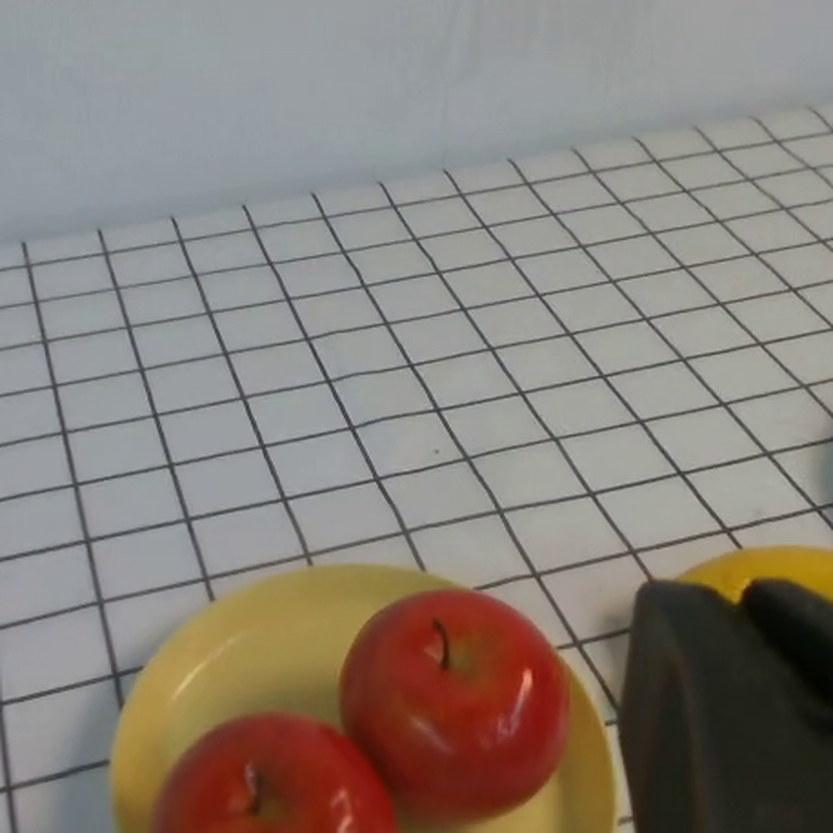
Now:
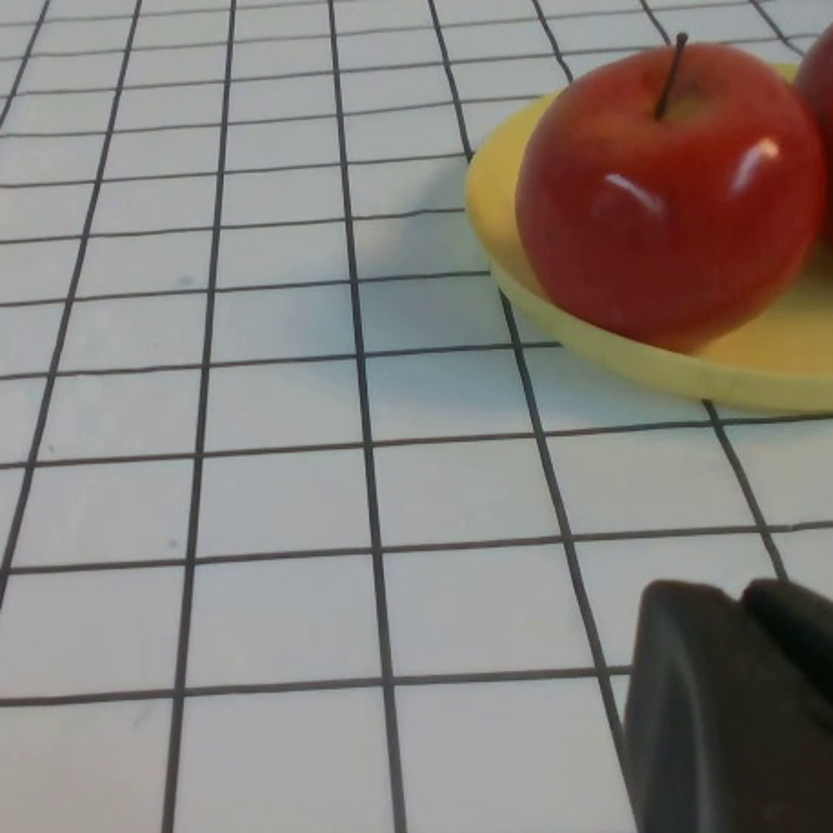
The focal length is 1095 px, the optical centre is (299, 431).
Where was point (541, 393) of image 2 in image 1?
out of view
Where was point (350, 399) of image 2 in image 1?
out of view
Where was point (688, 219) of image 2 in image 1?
out of view
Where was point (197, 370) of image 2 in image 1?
out of view
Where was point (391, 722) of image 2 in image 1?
out of view
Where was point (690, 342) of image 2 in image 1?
out of view
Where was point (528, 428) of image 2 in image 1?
out of view
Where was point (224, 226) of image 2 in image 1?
out of view
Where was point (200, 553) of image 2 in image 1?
out of view
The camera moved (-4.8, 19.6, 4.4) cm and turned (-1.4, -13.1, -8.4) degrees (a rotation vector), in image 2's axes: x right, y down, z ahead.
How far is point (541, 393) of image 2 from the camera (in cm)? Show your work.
Match in image 1: out of view, so can't triangulate
Depth ≈ 32.2 cm
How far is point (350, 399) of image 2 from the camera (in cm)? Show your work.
Match in image 1: out of view, so can't triangulate
Depth ≈ 32.7 cm
